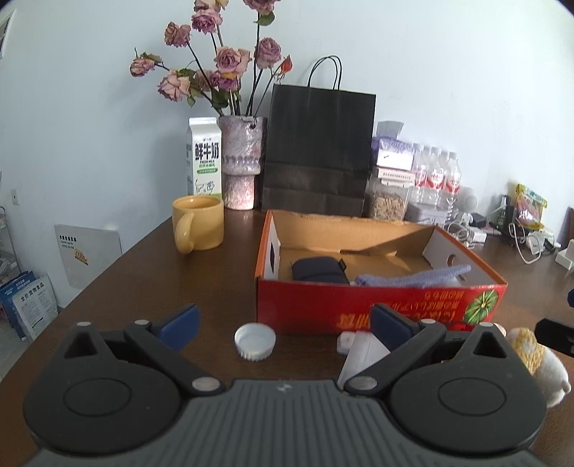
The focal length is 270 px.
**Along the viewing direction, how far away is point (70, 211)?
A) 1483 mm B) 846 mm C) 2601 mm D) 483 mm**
B)

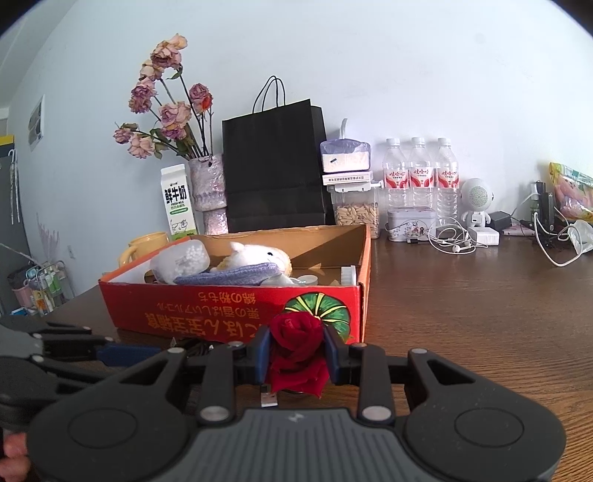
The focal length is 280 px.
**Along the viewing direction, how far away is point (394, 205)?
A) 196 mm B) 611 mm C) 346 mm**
B)

